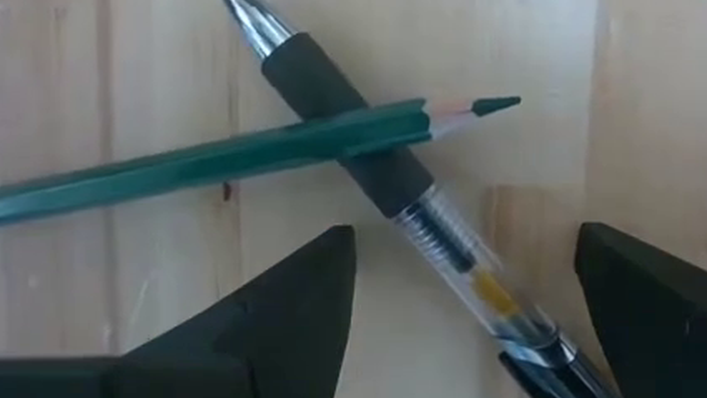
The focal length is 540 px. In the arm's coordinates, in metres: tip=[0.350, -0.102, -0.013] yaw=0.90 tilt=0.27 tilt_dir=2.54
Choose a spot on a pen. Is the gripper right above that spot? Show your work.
Pen: at (385, 182)
Spot straight below the gripper: (469, 240)
Error right in the picture ≈ -0.017 m
Error up in the picture ≈ 0.013 m
Picture right, in the arm's axes = (cos(yaw), sin(yaw)) = (cos(0.90), sin(0.90)) = (0.622, 0.783)
Picture up, in the arm's axes = (-sin(yaw), cos(yaw)) = (-0.783, 0.622)
Move = error right × picture right + error up × picture up = -0.017 × (0.622, 0.783) + 0.013 × (-0.783, 0.622) = (-0.021, -0.005) m
New position = tip + move = (0.350, -0.102) + (-0.021, -0.005) = (0.329, -0.107) m
Distance to move = √((-0.021)² + (-0.005)²) = 0.022 m
Lined up (within 0.02 m)? 0.022 ≥ 0.02, so no
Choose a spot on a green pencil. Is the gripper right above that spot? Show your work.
Green pencil: at (202, 164)
Spot straight below the gripper: (469, 240)
Error right in the picture ≈ -0.051 m
Error up in the picture ≈ 0.016 m
Picture right, in the arm's axes = (cos(yaw), sin(yaw)) = (cos(0.90), sin(0.90)) = (0.622, 0.783)
Picture up, in the arm's axes = (-sin(yaw), cos(yaw)) = (-0.783, 0.622)
Move = error right × picture right + error up × picture up = -0.051 × (0.622, 0.783) + 0.016 × (-0.783, 0.622) = (-0.044, -0.030) m
New position = tip + move = (0.350, -0.102) + (-0.044, -0.030) = (0.306, -0.132) m
Distance to move = √((-0.044)² + (-0.030)²) = 0.053 m
Lined up (within 0.02 m)? 0.053 ≥ 0.02, so no
